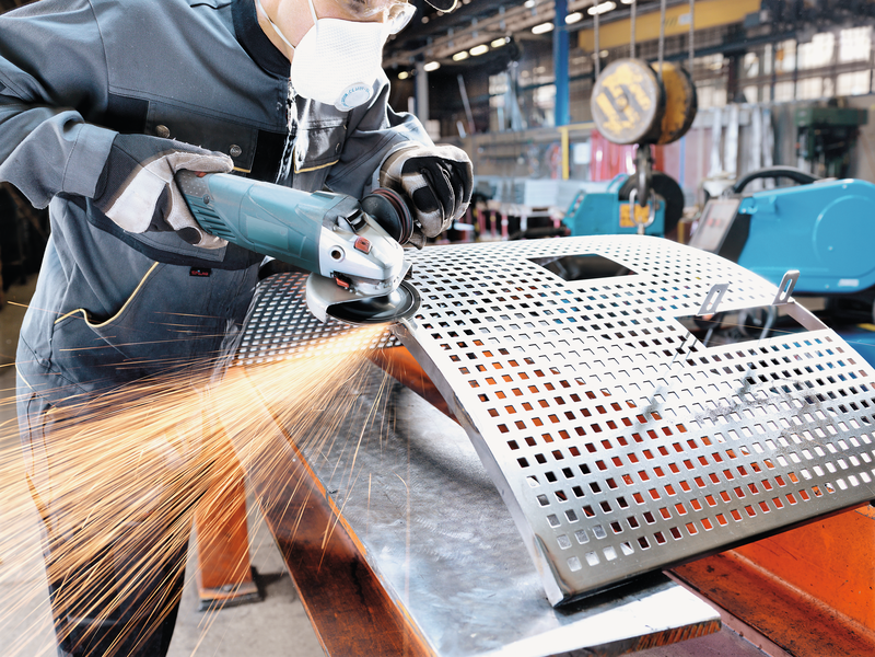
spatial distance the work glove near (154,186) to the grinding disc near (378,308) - 26.9 cm
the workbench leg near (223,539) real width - 9.8 cm
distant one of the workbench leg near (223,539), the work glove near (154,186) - the workbench leg
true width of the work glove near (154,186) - 10.5 cm
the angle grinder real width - 12.2 cm
